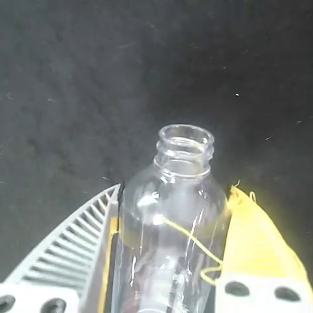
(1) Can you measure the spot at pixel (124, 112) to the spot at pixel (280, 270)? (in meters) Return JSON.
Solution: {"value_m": 0.102}
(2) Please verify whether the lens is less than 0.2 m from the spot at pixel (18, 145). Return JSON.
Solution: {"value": true}
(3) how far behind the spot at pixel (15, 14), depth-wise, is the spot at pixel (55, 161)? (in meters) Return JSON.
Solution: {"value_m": 0.027}
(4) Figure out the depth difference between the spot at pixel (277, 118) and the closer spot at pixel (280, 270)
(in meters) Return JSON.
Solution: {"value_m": 0.060}
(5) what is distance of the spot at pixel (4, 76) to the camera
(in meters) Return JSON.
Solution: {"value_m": 0.155}
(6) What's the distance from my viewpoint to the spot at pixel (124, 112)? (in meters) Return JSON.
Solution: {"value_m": 0.153}
